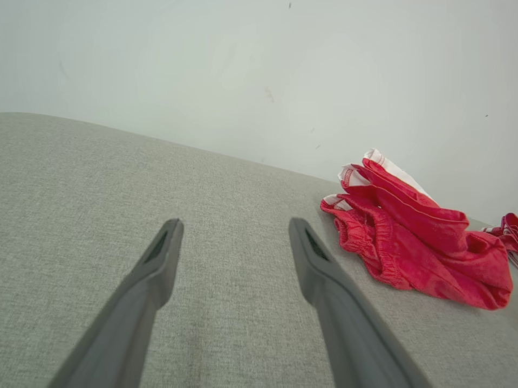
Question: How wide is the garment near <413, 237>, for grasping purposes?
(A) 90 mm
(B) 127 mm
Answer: A

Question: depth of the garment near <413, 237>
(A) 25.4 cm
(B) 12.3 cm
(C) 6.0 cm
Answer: A

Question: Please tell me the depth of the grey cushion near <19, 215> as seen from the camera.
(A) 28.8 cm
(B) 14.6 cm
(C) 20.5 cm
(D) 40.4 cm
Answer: C

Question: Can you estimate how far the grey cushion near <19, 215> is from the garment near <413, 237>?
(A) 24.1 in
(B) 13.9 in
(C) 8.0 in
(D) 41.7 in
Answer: B

